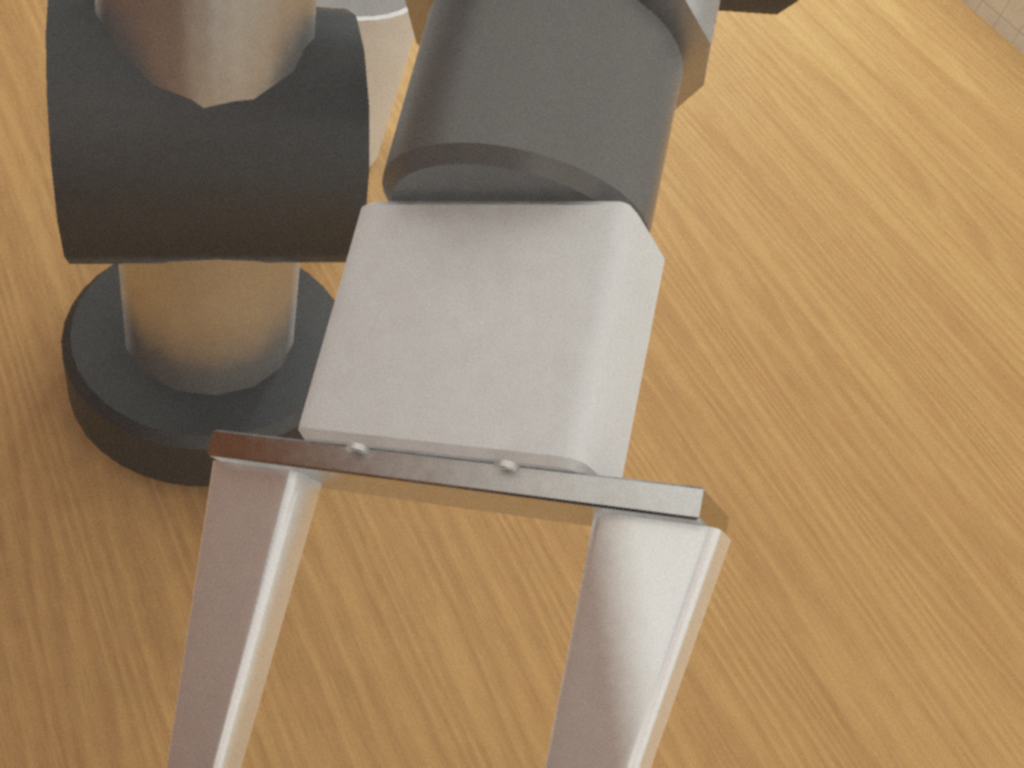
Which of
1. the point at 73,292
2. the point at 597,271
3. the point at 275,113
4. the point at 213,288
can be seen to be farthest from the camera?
the point at 73,292

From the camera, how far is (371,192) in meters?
0.61

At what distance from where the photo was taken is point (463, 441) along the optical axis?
208 mm

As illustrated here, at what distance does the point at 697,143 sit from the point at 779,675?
0.37 m

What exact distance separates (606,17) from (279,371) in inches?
11.20

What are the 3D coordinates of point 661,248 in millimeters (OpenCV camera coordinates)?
(87, -79, 630)

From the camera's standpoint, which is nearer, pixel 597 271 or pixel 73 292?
pixel 597 271

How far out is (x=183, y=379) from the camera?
1.467ft

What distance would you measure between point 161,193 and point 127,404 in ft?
0.39

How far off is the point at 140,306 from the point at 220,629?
0.23m

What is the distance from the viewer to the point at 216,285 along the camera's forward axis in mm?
406

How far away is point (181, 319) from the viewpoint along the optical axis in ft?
1.38

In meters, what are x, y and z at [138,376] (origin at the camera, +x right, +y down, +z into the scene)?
(-0.156, -0.003, 0.453)

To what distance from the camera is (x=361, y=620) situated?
44.2 centimetres

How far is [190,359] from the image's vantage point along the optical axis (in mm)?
438

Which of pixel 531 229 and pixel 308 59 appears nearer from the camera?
pixel 531 229

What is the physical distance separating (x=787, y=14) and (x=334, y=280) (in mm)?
473

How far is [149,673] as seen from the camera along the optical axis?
411mm

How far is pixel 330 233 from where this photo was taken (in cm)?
38.5

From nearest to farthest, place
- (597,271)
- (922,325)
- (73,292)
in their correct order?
(597,271)
(73,292)
(922,325)

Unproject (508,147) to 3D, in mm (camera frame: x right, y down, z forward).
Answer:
(-1, -46, 211)

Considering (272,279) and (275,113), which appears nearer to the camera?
(275,113)

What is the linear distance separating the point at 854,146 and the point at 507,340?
1.963ft
